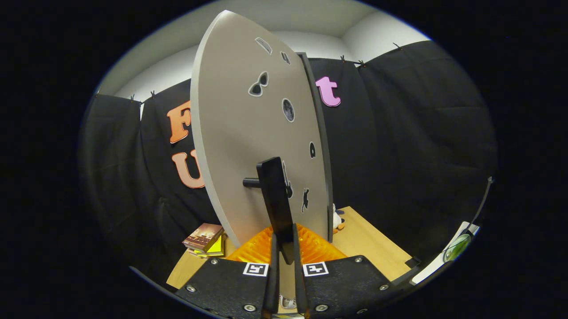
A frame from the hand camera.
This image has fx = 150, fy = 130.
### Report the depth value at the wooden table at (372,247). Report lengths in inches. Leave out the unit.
17.5

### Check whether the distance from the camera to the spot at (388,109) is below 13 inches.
No.

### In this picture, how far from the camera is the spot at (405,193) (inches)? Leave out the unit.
27.1

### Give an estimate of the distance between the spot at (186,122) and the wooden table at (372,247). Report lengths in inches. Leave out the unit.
48.7

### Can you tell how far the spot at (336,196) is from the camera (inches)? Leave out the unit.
33.6

